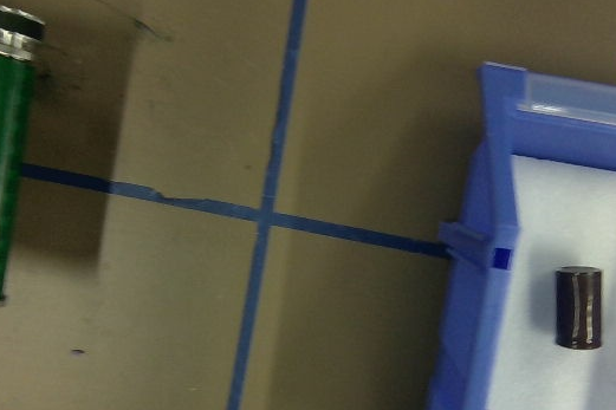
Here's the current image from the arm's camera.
Prompt: Which side edge, left or right, could the capacitor reach only after the longer sideways trip?
Response: left

Prompt: To get the capacitor centred in the shot as soon as possible, should the camera turn left or right?
Response: right

Prompt: On which side should I place a label so it sits over the blue bin at (475, 331), left or right?
Response: right

